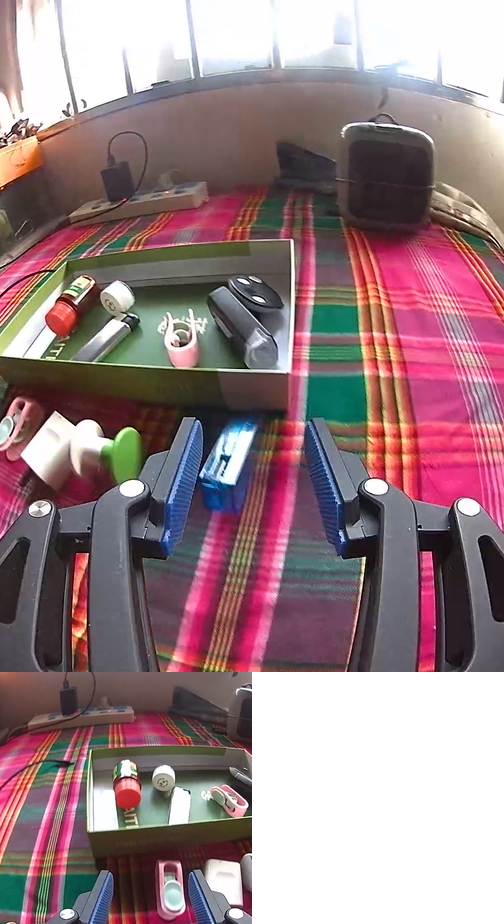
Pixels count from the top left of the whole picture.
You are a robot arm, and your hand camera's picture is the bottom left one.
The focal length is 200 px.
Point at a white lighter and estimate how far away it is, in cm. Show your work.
Pixel: (179, 810)
Edge pixels: (170, 805), (190, 807)
Apparent size = √((190 - 170)² + (807 - 805)²) = 20 px
Actual size ≈ 2.2 cm
Depth = focal length × actual size / apparent size = 200 × 2.2 / 20 = 22.0 cm
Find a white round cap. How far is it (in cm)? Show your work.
Pixel: (163, 778)
Edge pixels: (161, 791), (166, 764)
Apparent size = √((166 - 161)² + (791 - 764)²) = 27 px
Actual size ≈ 3.3 cm
Depth = focal length × actual size / apparent size = 200 × 3.3 / 27 = 24.4 cm
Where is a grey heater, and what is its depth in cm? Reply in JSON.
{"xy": [250, 715], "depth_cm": 35.4}
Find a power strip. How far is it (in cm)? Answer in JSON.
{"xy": [81, 716], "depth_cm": 38.8}
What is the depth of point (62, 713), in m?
0.388
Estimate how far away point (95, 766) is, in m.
0.259
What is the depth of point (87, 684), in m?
0.419
